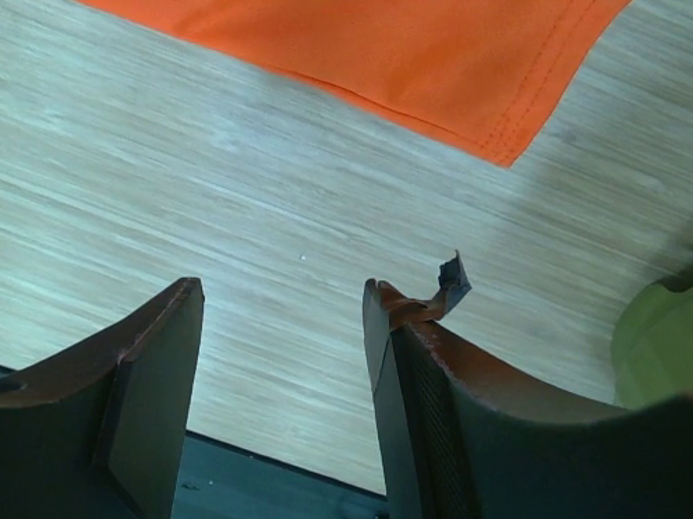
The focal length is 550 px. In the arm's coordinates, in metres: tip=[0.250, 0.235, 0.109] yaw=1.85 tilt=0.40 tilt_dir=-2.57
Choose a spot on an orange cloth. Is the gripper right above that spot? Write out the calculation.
Orange cloth: pixel (448, 10)
Where the gripper would land: (312, 163)
Offset right in the picture: about 0.047 m
Offset up in the picture: about 0.063 m
Picture right, in the arm's axes = (cos(yaw), sin(yaw)) = (cos(1.85), sin(1.85)) = (-0.276, 0.961)
Picture up, in the arm's axes = (-sin(yaw), cos(yaw)) = (-0.961, -0.276)
Move = offset right * picture right + offset up * picture up = 0.047 * (-0.276, 0.961) + 0.063 * (-0.961, -0.276) = (-0.074, 0.028) m
Target = tip + move = (0.250, 0.235) + (-0.074, 0.028) = (0.176, 0.263) m
Distance to move = sqrt((-0.074)^2 + 0.028^2) = 0.079 m
Lined up (within 0.02 m)? 0.079 >= 0.02, so no
